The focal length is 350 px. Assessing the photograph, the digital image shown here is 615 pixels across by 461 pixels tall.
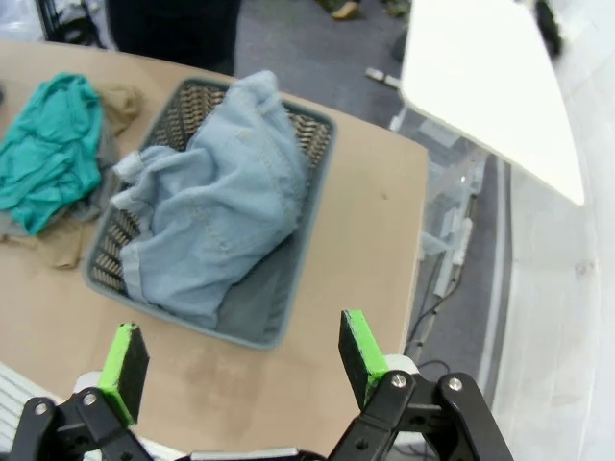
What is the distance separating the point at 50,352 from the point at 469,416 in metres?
0.512

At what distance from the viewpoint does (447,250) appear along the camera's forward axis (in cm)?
161.1

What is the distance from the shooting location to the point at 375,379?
102 millimetres

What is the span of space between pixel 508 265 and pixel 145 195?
179.7 cm

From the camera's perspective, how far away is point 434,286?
156.6 cm

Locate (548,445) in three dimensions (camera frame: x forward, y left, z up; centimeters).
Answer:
(93.0, -91.8, -78.9)

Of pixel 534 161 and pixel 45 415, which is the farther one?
pixel 534 161

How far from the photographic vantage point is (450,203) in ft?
5.532

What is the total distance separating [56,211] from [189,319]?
247 millimetres

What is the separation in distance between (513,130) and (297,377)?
30.03 inches

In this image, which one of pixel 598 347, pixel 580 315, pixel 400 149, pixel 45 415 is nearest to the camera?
pixel 45 415

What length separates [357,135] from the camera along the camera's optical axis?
23.36 inches

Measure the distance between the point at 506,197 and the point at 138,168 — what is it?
202.4 centimetres

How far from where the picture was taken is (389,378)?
0.096 m

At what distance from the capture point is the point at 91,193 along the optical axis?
0.438 metres

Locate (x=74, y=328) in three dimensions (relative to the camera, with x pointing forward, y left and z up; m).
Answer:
(0.395, 0.321, -0.125)

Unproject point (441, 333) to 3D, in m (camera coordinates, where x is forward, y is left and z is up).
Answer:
(1.492, -0.617, -0.439)

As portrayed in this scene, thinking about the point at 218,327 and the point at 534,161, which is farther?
the point at 534,161

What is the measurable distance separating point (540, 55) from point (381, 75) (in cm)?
101.5

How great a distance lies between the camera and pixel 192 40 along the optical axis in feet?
2.097

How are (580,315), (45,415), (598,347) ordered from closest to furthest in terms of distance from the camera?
(45,415), (598,347), (580,315)

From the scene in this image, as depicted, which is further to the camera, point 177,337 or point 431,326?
point 431,326

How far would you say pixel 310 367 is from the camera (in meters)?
0.454
